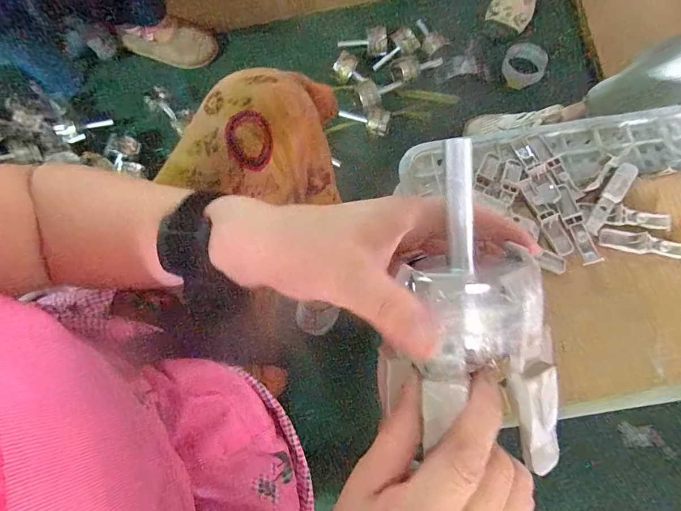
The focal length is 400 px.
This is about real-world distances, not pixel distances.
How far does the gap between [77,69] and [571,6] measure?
116.9 centimetres

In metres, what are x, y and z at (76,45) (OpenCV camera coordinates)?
(-0.592, -0.471, 0.888)

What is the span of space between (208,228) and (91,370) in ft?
0.401

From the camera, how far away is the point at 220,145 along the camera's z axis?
1.109 ft

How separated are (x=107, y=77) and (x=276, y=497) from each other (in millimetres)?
1040

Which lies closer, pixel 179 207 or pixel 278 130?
pixel 179 207

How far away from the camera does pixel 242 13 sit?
0.920 meters

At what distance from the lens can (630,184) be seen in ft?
1.527

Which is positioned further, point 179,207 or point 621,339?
point 621,339

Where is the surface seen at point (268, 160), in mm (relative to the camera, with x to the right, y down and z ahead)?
(-63, -84, 350)

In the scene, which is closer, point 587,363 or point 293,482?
point 293,482

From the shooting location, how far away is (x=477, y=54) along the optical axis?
891 millimetres

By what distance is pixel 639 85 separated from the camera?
0.582 metres

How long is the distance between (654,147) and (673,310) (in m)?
0.216

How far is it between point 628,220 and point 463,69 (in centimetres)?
57.0

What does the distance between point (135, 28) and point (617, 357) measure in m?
1.080

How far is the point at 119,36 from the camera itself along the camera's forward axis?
887 millimetres

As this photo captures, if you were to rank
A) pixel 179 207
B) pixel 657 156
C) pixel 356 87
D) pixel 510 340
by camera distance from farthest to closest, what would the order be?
pixel 356 87, pixel 657 156, pixel 179 207, pixel 510 340

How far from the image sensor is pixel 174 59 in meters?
0.964

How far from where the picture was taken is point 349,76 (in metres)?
0.846

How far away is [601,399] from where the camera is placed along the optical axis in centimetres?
42.3

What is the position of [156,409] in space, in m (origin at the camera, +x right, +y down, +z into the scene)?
(-0.133, 0.112, 0.287)

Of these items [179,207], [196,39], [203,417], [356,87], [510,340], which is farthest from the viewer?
[196,39]
